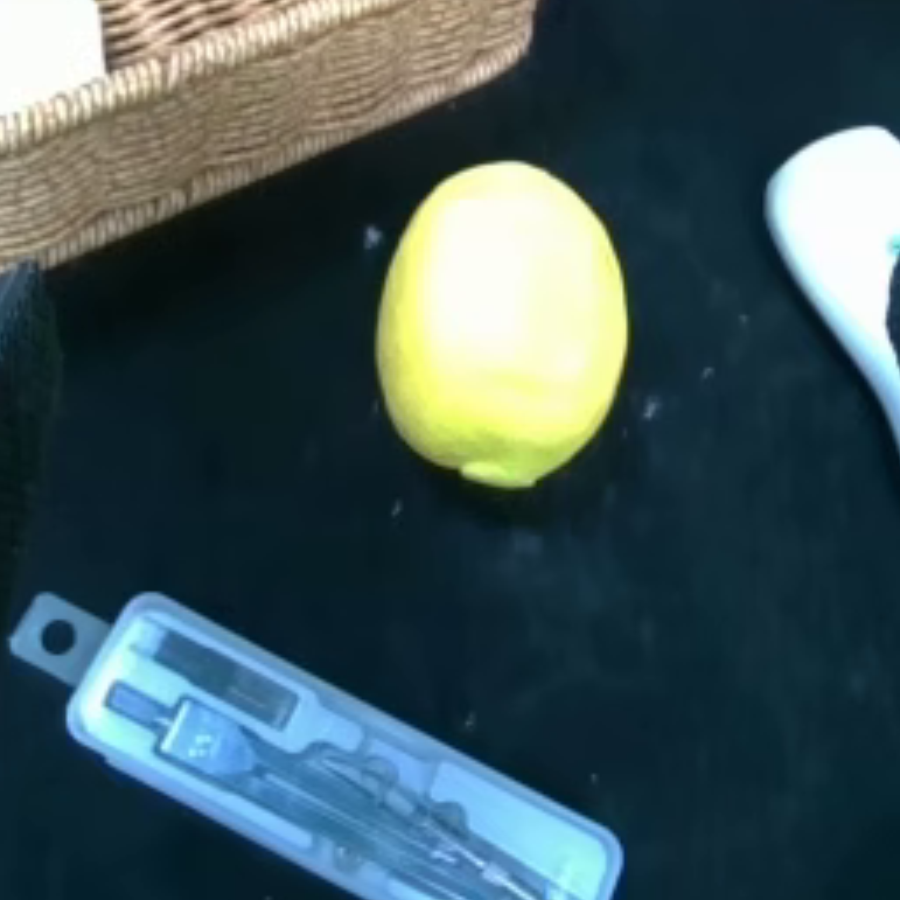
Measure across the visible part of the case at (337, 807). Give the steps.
Physical size ~ 3.7 cm
Opposite edges: (304, 871), (386, 716)
Size in the image = sqrt((386 - 304)**2 + (871 - 716)**2) = 175 px
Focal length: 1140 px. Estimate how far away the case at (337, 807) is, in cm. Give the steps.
Distance from the camera = focal length * physical size / size in the image = 1140 * 3.7 / 175 = 24.1 cm
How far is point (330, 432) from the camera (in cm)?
29.6
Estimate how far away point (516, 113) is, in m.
0.351
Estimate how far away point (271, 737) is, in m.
0.251
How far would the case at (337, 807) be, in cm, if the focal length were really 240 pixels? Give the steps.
Distance from the camera = focal length * physical size / size in the image = 240 * 3.7 / 175 = 5.1 cm
